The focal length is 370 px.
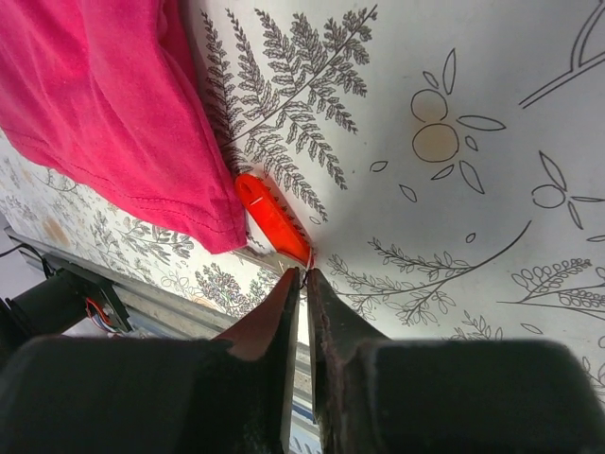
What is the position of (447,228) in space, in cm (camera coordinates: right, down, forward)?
(4.2, -0.1, 11.0)

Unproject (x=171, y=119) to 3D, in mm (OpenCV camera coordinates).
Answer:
(-48, -40, 131)

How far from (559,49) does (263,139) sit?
9.3 centimetres

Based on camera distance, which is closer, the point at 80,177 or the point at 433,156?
the point at 433,156

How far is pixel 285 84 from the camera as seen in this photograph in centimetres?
12.0

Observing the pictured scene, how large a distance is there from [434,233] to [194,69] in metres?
0.11

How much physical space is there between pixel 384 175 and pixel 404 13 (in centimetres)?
4.4

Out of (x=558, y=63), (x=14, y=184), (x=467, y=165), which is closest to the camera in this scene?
(x=558, y=63)

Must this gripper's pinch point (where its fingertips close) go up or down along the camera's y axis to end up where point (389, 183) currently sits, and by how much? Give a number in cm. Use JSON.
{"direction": "up", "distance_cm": 3.3}

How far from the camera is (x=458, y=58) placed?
86mm

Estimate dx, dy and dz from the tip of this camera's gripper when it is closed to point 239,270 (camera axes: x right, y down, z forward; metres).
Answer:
(-0.035, 0.003, 0.051)

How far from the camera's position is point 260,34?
0.381 ft

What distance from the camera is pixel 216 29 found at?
4.96 inches

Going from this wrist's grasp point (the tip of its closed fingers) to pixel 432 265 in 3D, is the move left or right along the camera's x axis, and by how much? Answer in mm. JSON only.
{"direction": "right", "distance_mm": 42}

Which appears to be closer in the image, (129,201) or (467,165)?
(467,165)

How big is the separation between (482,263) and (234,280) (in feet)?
0.45

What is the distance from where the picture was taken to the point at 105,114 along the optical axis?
0.15 m

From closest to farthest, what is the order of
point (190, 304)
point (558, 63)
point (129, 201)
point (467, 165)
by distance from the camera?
1. point (558, 63)
2. point (467, 165)
3. point (129, 201)
4. point (190, 304)

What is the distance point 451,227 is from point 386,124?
0.04 meters

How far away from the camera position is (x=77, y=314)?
0.43 meters

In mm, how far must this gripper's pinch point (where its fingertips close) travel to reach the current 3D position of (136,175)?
91

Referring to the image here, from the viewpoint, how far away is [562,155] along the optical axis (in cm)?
8.3

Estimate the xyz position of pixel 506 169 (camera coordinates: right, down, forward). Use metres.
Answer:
(0.050, -0.015, 0.092)

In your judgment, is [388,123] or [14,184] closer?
[388,123]

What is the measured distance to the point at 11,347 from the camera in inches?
14.59

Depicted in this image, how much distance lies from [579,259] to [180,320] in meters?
0.28

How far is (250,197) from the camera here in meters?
0.15
